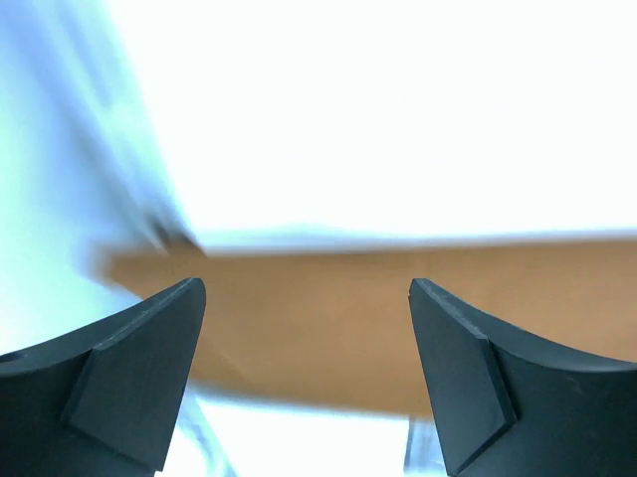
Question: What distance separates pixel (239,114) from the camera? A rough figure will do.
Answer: 17 centimetres, roughly.

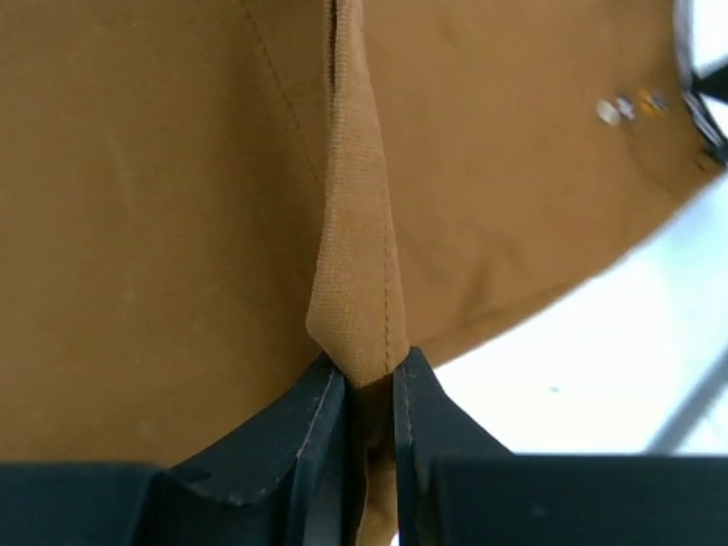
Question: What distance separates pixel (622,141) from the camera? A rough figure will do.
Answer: 47 centimetres, roughly.

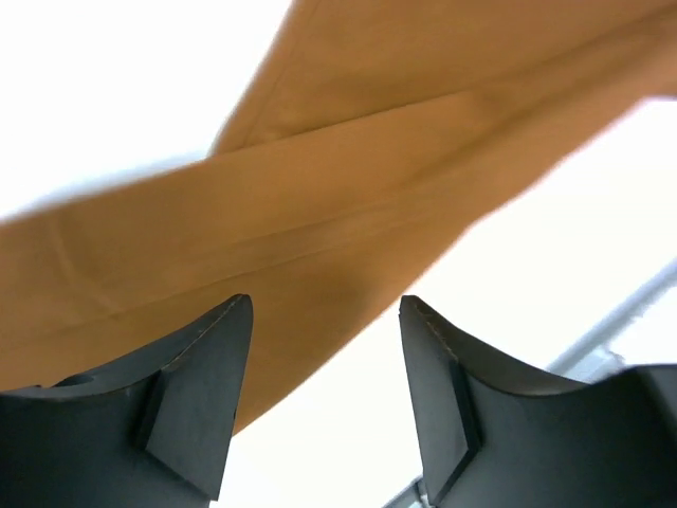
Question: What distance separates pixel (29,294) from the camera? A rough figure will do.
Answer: 16 centimetres, roughly.

